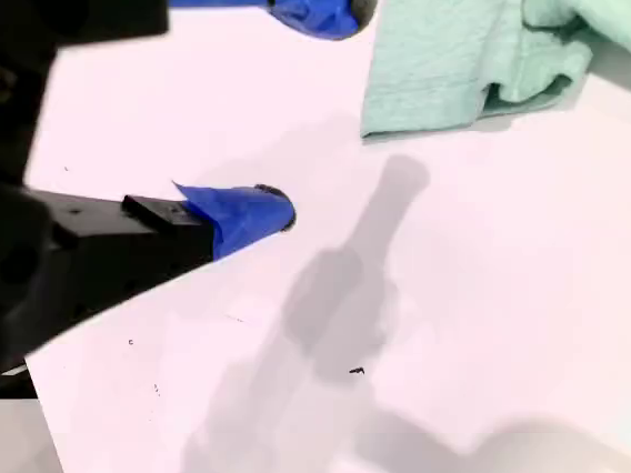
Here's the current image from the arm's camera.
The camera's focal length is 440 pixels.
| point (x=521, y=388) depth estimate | 3.6 in |
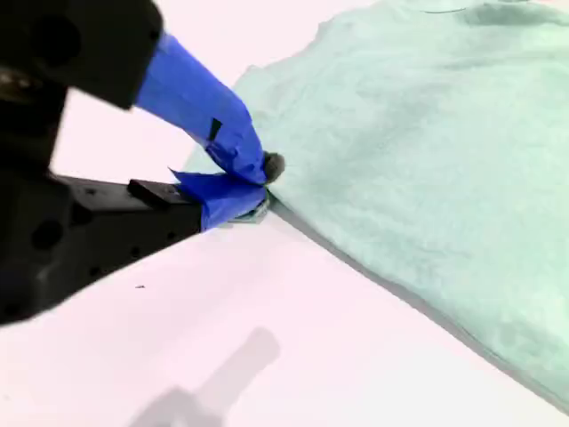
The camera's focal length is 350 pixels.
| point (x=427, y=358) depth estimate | 4.6 in |
